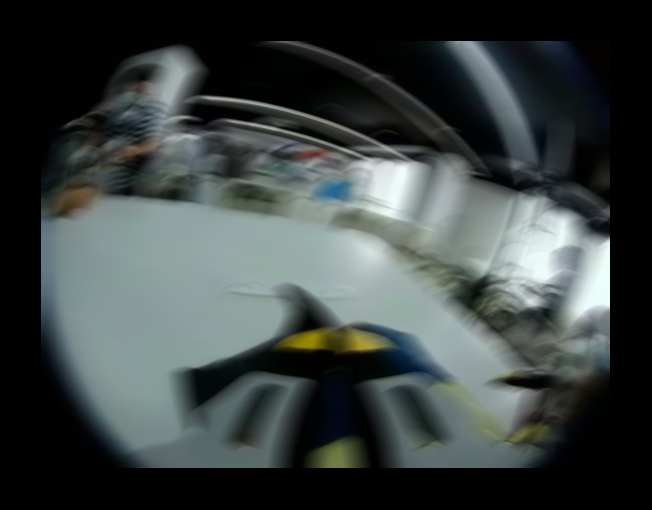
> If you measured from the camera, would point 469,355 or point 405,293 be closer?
point 469,355
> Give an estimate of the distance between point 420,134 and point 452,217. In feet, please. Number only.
6.9
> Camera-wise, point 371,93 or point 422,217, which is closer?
point 371,93
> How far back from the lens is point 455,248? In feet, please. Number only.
12.4
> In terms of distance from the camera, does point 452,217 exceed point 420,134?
yes
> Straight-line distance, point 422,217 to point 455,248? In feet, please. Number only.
3.8
